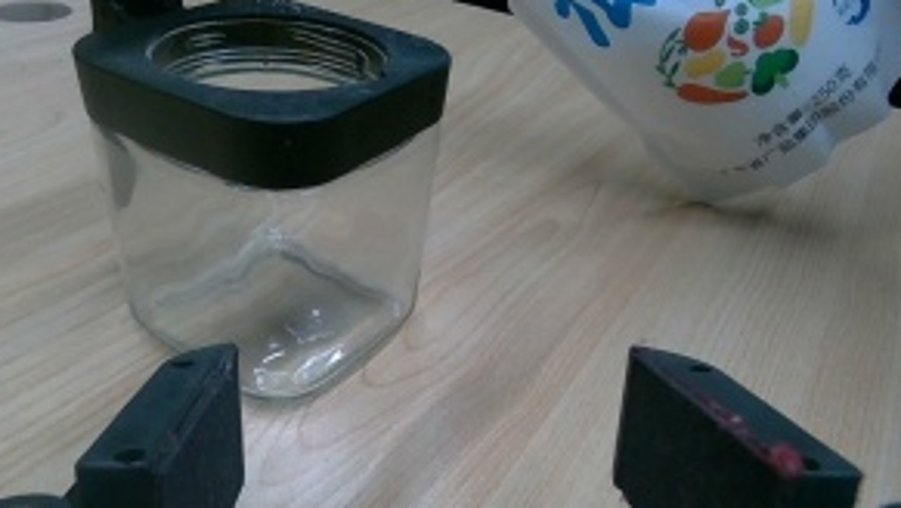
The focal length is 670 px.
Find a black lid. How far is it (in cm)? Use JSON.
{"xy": [267, 137], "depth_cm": 13.0}
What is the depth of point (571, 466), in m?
0.176
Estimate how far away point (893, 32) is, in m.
0.236
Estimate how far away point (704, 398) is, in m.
0.082
